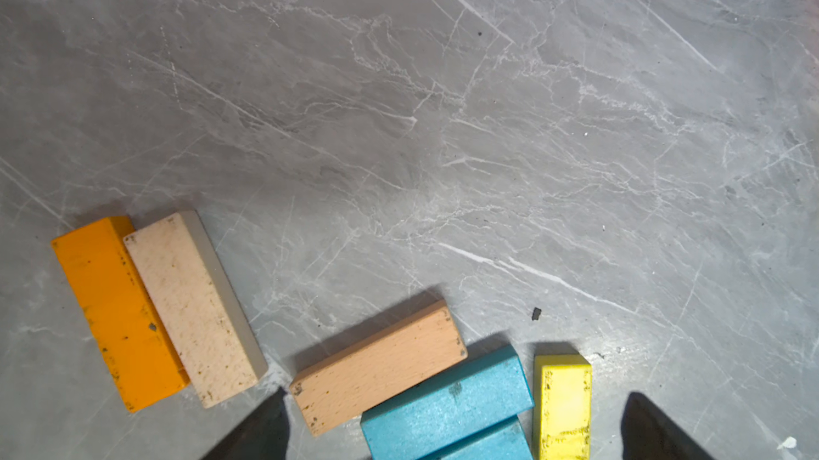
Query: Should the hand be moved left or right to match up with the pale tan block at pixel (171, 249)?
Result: Left.
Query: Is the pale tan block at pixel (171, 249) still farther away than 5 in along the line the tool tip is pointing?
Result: No.
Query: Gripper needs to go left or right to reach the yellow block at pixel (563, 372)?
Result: Right.
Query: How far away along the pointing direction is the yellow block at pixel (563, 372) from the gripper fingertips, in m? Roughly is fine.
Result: 0.08 m.
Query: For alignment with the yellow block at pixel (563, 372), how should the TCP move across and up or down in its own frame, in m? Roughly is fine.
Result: 0.06 m to the right; 0.08 m down.
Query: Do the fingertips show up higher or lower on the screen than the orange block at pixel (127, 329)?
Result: Lower.
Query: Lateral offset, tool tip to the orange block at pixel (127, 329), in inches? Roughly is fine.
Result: 6 in to the left.
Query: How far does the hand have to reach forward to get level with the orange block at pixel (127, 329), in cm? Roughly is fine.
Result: 7 cm.
